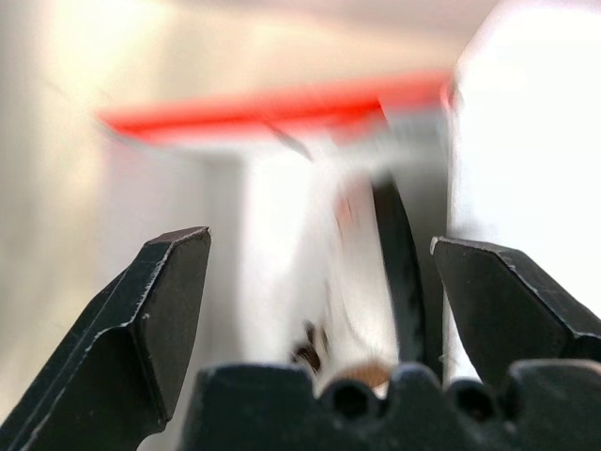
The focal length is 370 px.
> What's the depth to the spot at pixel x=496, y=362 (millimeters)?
75 mm.
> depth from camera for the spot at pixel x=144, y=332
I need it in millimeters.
60 mm.
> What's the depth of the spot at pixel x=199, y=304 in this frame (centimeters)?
9 cm.
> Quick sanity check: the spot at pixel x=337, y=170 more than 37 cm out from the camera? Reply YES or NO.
NO.
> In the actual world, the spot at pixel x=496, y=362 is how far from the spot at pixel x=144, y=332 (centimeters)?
7 cm.
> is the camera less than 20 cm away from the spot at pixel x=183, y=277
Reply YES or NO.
YES.
